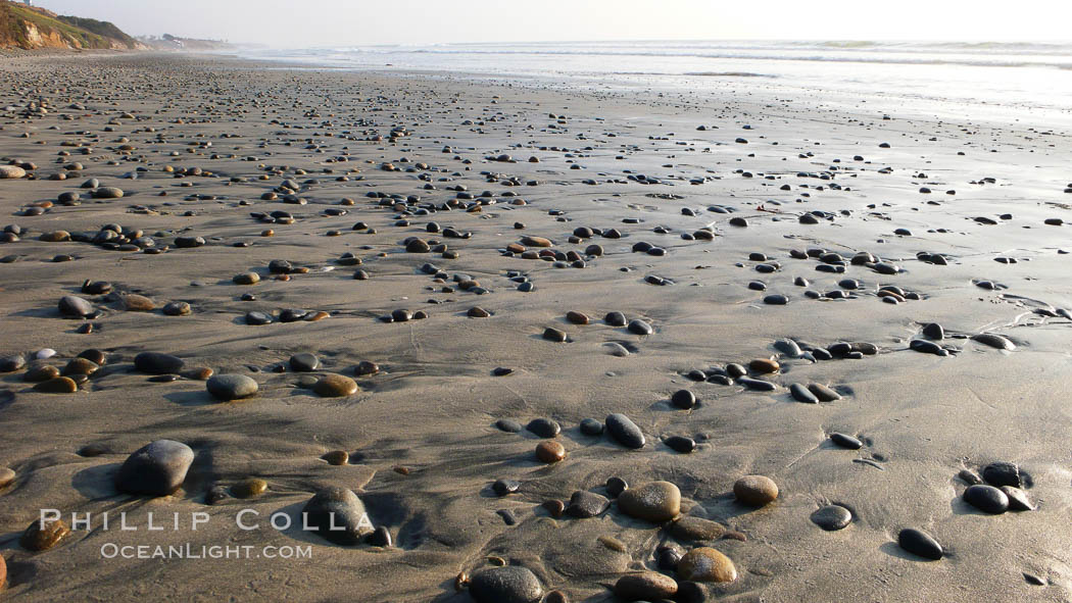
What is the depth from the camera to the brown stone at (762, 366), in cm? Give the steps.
Opposite edges: (748, 366), (780, 366)
Real size across the line of sight ≈ 14.2 cm
Size in the image = 780 - 748 = 32 px
Focal length ≈ 690 px
Distance from the camera = focal length · real size / size in the image = 690 · 14.2 / 32 = 306.2 cm
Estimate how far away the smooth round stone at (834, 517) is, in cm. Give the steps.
Opposite edges: (810, 517), (853, 517)
Real size across the line of sight ≈ 12.5 cm
Size in the image = 853 - 810 = 43 px
Distance from the camera = focal length · real size / size in the image = 690 · 12.5 / 43 = 200.6 cm
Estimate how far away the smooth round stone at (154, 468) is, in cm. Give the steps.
Opposite edges: (119, 468), (190, 468)
Real size across the line of sight ≈ 19.8 cm
Size in the image = 190 - 119 = 71 px
Distance from the camera = focal length · real size / size in the image = 690 · 19.8 / 71 = 192.4 cm
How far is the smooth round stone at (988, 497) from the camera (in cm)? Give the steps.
Opposite edges: (963, 492), (1008, 505)
Real size across the line of sight ≈ 14.1 cm
Size in the image = √((1008 - 963)² + (505 - 492)²) = 47 px
Distance from the camera = focal length · real size / size in the image = 690 · 14.1 / 47 = 207.0 cm
